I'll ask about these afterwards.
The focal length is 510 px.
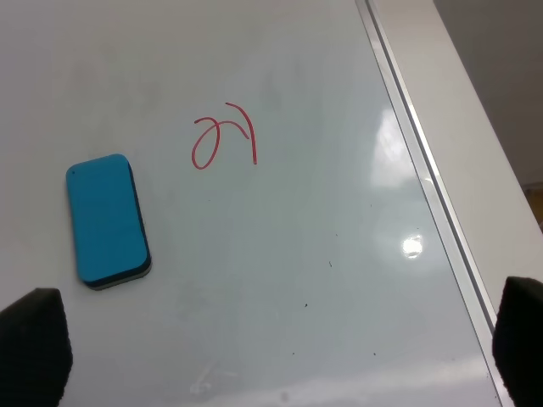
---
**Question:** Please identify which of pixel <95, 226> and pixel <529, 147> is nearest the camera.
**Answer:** pixel <95, 226>

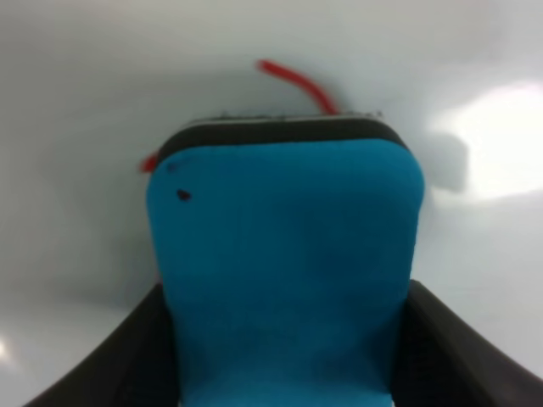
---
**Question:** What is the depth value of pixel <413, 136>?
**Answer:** 11 cm

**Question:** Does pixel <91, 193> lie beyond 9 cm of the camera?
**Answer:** yes

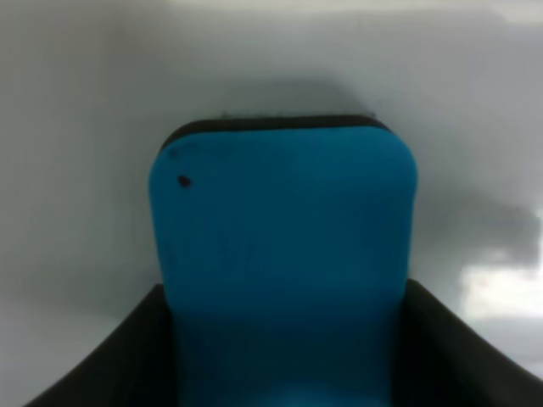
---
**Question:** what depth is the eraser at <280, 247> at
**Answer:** 10 cm

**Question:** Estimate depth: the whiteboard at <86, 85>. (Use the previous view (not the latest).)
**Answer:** 11 cm

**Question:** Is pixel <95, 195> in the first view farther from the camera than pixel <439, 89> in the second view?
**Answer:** yes

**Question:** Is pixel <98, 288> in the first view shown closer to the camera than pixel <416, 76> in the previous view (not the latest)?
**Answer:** no

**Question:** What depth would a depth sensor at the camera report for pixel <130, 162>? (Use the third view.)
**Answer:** 11 cm

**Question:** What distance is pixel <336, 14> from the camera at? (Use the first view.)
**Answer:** 55 cm

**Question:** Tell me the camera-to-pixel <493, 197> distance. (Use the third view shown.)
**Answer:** 11 cm

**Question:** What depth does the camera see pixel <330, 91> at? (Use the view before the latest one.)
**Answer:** 11 cm

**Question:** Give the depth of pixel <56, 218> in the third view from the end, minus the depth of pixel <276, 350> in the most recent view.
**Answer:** 30 cm

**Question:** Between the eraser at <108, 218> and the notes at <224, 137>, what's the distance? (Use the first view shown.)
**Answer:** 13 cm

